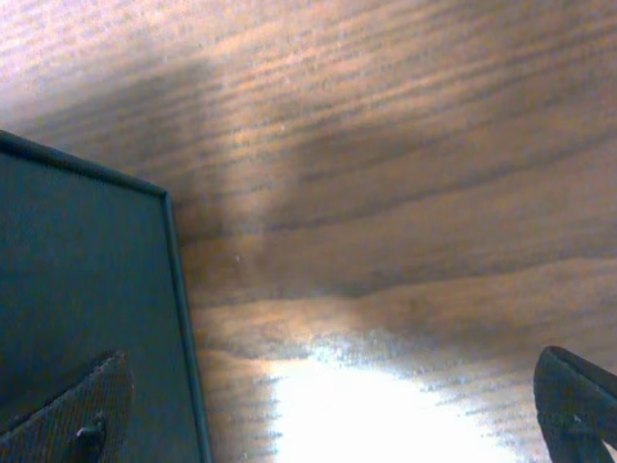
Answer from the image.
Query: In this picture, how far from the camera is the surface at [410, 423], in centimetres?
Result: I'd say 13 cm.
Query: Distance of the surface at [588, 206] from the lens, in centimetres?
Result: It's about 13 cm away.
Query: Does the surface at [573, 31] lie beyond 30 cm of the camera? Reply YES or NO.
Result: NO.
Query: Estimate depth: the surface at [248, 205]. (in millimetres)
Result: It's 157 mm away.
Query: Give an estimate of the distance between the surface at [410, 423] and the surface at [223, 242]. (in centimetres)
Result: Close to 9 cm.
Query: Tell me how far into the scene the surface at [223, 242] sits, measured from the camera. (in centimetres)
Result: I'd estimate 16 cm.
